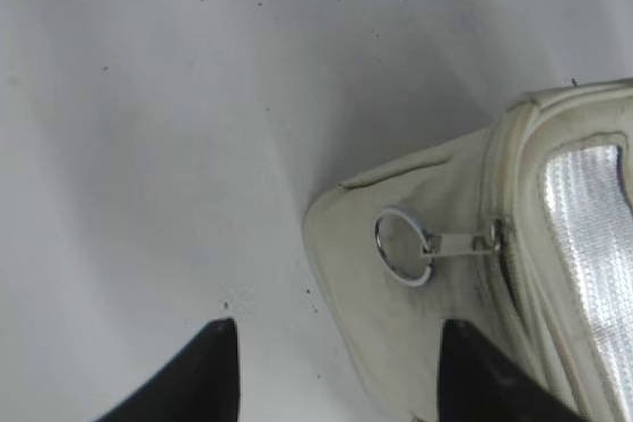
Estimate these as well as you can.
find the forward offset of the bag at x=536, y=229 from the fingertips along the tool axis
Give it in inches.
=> 2.2
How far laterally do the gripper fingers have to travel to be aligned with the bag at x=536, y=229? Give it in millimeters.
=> right: 60
